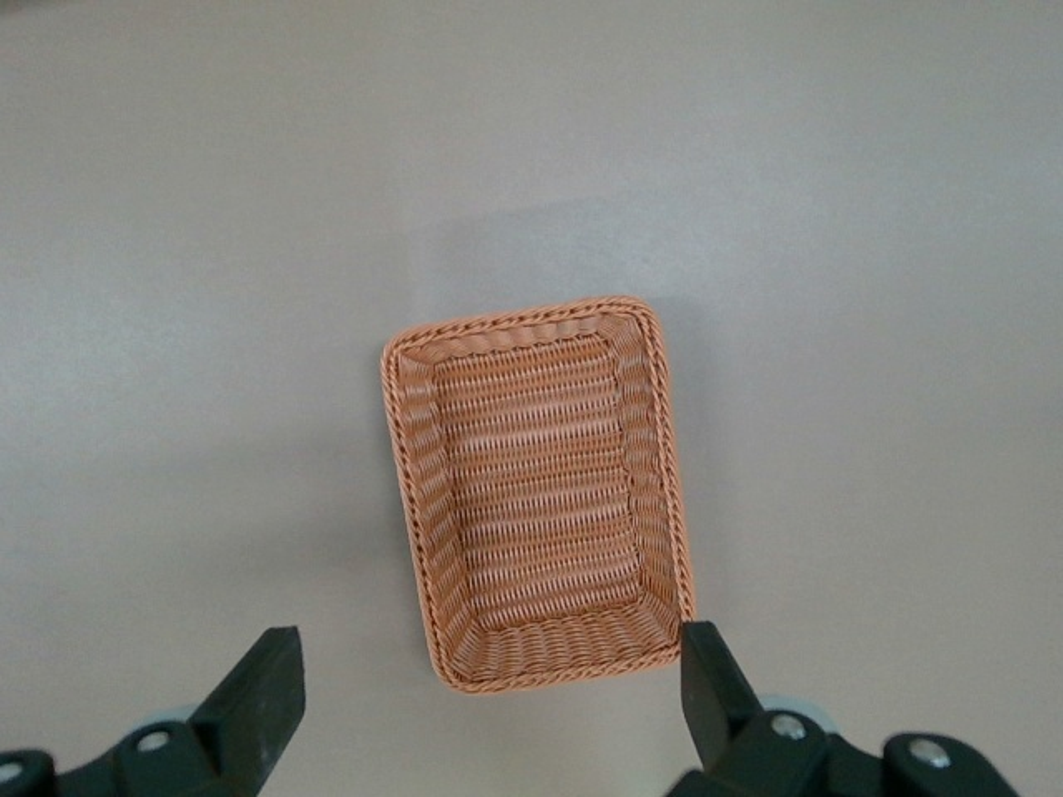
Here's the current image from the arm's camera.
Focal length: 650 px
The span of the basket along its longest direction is 33.9 cm.
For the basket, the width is 24.2 cm.
